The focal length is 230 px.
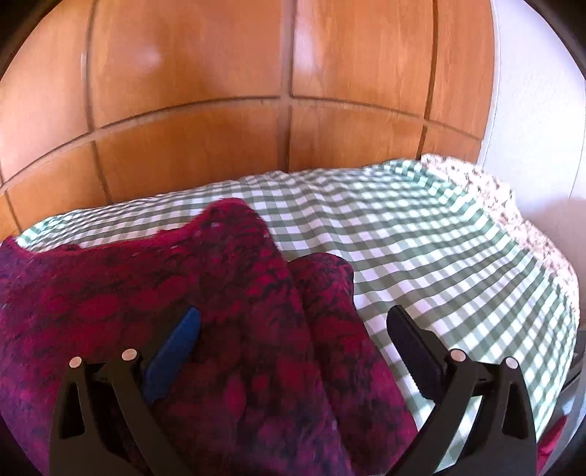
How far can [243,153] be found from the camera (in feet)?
1.362

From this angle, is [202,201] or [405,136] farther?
[405,136]

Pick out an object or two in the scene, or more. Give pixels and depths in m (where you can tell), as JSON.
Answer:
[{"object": "speckled fabric", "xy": [513, 204]}, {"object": "checked cloth", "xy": [421, 238], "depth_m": 0.269}, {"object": "white wall", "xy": [541, 91]}, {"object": "sweater", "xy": [146, 293], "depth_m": 0.113}]

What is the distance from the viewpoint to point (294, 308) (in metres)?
0.115

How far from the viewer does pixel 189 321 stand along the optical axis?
0.304ft

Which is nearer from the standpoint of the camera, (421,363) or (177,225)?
(421,363)

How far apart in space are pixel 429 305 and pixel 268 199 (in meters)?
0.247

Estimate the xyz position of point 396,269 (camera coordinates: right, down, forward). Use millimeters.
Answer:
(112, 23, 218)

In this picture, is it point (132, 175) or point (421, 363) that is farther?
point (132, 175)

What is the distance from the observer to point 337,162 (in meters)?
0.486

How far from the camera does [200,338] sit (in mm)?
99

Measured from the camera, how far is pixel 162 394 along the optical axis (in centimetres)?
6.2

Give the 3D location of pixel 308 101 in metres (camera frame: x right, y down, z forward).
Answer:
(0.038, -0.289, 0.384)

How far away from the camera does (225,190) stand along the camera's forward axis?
339mm

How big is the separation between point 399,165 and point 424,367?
0.504 meters

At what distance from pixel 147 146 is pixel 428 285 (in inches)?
19.37

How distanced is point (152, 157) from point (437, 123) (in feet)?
2.398

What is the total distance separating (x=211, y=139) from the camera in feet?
1.238
